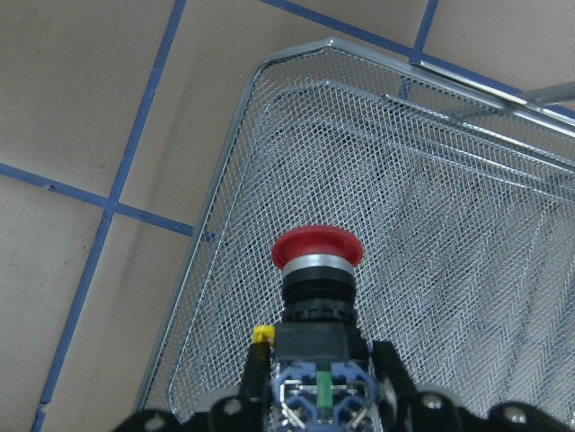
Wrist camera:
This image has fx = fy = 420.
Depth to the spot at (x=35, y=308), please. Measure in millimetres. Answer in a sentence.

It's roughly 392 mm from the lens.

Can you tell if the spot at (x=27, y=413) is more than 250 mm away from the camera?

Yep.

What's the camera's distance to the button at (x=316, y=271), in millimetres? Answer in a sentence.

That's 163 mm.

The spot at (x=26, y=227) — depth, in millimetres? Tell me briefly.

Roughly 391 mm.

